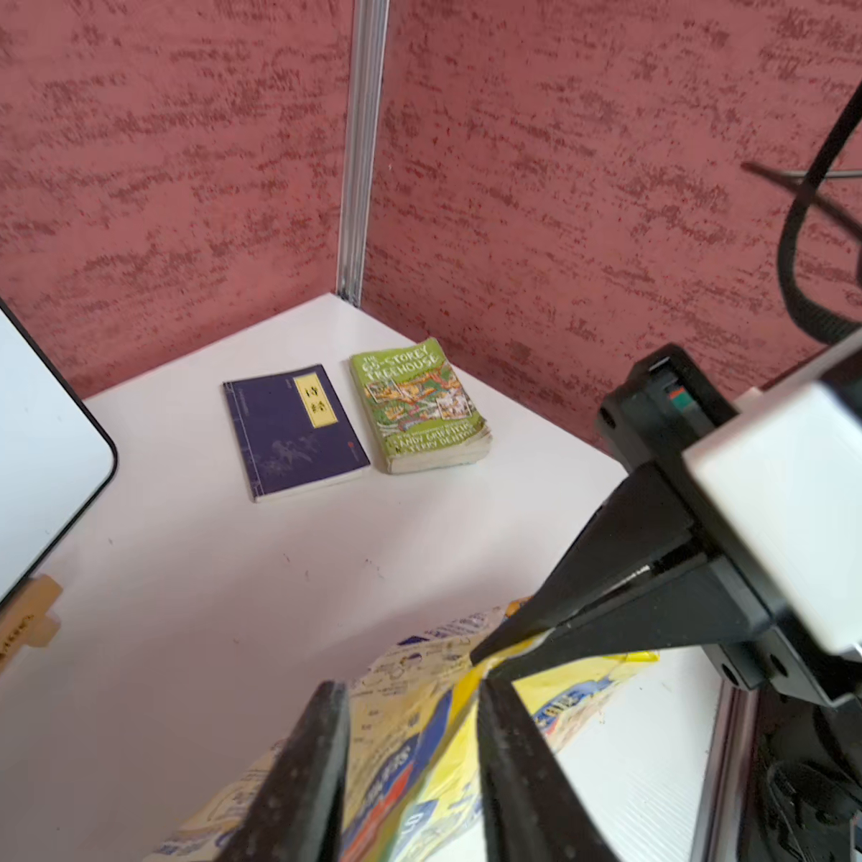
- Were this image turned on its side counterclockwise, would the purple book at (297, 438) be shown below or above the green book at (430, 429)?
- Below
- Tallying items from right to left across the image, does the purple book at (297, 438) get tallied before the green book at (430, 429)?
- No
